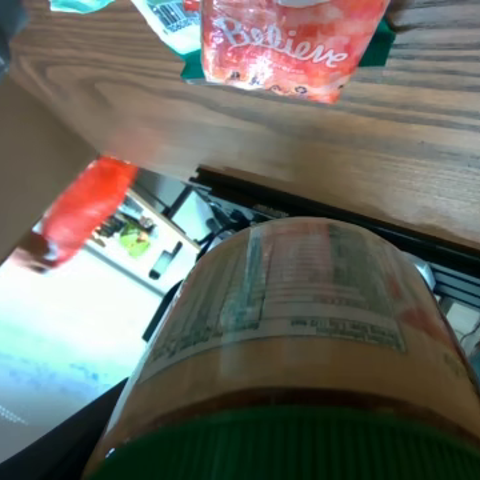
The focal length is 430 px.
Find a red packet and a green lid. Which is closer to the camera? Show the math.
Red packet: at (283, 46), depth ≈ 13.6 cm
Green lid: at (271, 442), depth ≈ 5.3 cm
Compare the depths: 5.3 < 13.6
Closer: green lid
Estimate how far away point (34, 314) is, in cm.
229.7
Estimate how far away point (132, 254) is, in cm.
248.6
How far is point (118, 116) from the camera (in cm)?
49.8
